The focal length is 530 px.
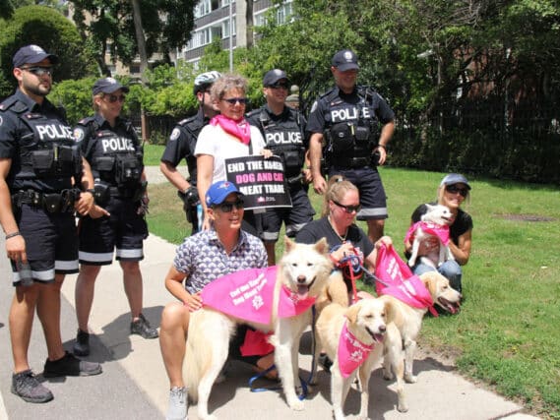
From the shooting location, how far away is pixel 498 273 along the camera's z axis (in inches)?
243

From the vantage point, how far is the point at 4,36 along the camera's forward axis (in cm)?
4379

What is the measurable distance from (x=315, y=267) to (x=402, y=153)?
15798 mm

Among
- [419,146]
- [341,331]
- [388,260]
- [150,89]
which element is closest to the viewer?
[341,331]

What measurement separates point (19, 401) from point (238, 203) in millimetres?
2009

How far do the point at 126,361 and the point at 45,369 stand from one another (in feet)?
2.01

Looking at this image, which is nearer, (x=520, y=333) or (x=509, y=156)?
(x=520, y=333)

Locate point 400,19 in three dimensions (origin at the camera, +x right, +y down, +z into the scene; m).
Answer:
(3.46, -5.51, 15.48)

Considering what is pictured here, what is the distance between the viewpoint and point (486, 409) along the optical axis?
3.45 meters

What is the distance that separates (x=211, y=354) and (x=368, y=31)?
1531cm

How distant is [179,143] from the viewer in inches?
185

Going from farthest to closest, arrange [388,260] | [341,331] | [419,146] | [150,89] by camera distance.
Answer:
[150,89]
[419,146]
[388,260]
[341,331]

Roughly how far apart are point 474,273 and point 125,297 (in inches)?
157

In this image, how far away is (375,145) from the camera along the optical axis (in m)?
5.34

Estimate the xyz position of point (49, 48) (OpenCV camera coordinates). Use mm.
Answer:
(-18555, -13005, 42518)

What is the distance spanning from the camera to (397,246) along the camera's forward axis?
747 cm

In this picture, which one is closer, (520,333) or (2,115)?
(2,115)

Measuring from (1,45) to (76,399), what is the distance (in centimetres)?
4821

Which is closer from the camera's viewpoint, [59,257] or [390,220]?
[59,257]

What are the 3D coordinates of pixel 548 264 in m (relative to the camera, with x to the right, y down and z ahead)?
(3.28, 0.66, 6.59)

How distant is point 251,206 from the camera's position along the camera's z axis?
13.9 feet

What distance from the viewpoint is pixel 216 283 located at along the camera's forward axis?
346 cm

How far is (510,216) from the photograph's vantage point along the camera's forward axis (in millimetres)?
9795
